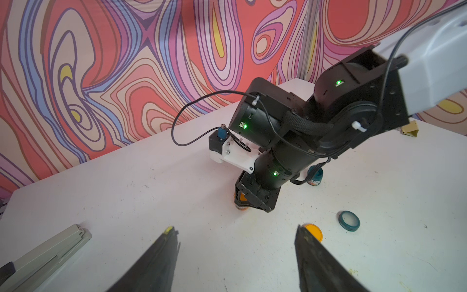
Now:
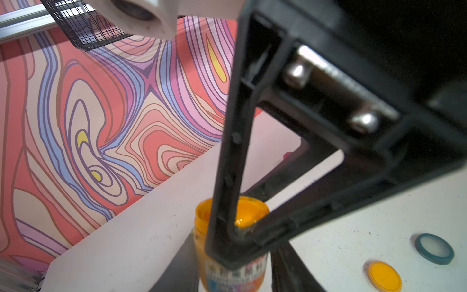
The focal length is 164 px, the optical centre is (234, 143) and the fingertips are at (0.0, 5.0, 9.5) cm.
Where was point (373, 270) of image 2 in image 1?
[309, 228]
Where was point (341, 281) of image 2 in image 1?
[282, 233]
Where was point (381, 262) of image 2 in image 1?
[314, 225]
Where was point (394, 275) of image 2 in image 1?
[320, 234]
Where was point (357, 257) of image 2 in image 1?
[298, 220]
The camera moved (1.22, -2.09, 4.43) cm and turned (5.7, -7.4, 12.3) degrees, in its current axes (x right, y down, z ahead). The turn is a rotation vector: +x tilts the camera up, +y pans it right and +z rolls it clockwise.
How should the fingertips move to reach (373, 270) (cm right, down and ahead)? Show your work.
Same point in image 1: (309, 228)
Lens distortion: small
With the camera's turn undone = (309, 228) rotated by (-5.7, 7.4, -12.3) degrees = (363, 235)
Parallax in y = 235 - 270 = -35 px
Pixels from centre = 235 - 143 = 92 px
Depth = (focal length * move down - pixels from centre * move ahead) / parallax = (164 * (-2.09) - 92 * 4.43) / (-35) = (-342.76 - 407.56) / (-35) = -750.32 / (-35) = 21.4 cm
Right of the camera ≈ 18.3 cm
Down from the camera ≈ 15.6 cm
From the fingertips = (right, down, depth) - fingertips = (18.3, 15.6, 21.4) - (0.0, 5.0, 9.5) = (18.3, 10.6, 11.9) cm
Between the fingers? no
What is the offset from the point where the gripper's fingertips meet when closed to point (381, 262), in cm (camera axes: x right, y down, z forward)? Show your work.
Same point in image 1: (314, 225)
Lens distortion: small
With the camera's turn undone = (314, 225) rotated by (-5.7, 7.4, -12.3) degrees = (368, 230)
Parallax in y = 230 - 262 = -32 px
Pixels from centre = 230 - 143 = 87 px
Depth = (focal length * move down - pixels from centre * move ahead) / parallax = (164 * (-2.09) - 87 * 4.43) / (-32) = (-342.76 - 385.41) / (-32) = -728.17 / (-32) = 22.8 cm
Right of the camera ≈ 20.5 cm
Down from the camera ≈ 15.7 cm
From the fingertips = (right, down, depth) - fingertips = (20.5, 15.7, 22.8) - (0.0, 5.0, 9.5) = (20.5, 10.7, 13.3) cm
Between the fingers? no
